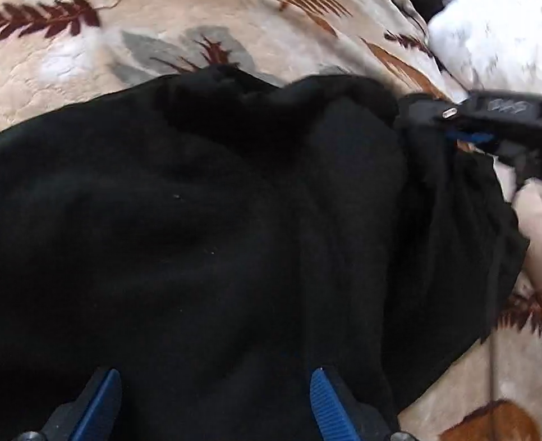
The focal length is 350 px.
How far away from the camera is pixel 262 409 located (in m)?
0.118

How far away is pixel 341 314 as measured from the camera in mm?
144

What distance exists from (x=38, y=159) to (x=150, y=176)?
49mm

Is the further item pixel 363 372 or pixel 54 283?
pixel 363 372

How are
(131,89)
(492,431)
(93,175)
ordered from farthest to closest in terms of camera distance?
(492,431)
(131,89)
(93,175)

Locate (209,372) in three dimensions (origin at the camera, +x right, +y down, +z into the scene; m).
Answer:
(-0.022, 0.057, 0.119)

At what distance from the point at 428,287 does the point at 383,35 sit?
0.348 m

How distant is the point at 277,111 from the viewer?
0.175 m

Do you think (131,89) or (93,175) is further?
(131,89)

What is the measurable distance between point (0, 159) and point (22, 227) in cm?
3.4

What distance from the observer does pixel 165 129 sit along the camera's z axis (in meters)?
0.154

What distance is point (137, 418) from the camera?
10.2 cm

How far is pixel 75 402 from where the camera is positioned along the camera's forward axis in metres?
0.076

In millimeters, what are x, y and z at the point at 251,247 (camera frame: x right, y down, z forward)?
(-8, 11, 146)

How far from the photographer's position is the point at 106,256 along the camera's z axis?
0.120m

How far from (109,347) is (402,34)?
1.641 feet

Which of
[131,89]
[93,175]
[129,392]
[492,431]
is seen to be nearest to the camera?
[129,392]

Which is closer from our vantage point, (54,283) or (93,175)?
(54,283)

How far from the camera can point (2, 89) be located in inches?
5.65

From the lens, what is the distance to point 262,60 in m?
0.243

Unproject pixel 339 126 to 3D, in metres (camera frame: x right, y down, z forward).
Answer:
(0.038, -0.051, 0.180)

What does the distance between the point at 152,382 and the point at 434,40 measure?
52.1 centimetres

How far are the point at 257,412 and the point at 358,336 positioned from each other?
0.053 metres
